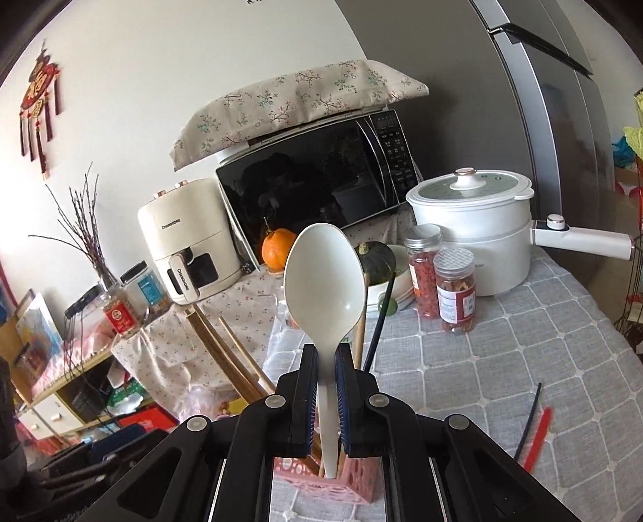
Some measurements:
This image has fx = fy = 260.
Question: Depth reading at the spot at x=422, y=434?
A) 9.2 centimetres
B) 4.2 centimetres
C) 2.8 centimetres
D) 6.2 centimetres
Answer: D

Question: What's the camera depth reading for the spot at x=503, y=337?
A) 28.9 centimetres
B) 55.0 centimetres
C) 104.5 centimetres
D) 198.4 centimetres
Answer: A

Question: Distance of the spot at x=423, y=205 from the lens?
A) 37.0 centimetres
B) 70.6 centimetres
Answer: A

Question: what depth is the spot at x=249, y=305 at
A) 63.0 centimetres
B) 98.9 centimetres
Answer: A

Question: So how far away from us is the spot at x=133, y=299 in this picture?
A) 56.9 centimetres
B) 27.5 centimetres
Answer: A

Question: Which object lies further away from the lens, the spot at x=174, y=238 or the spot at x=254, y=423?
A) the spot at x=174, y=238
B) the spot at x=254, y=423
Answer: A

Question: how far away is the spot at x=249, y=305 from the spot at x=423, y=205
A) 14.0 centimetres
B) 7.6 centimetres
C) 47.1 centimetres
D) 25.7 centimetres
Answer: C

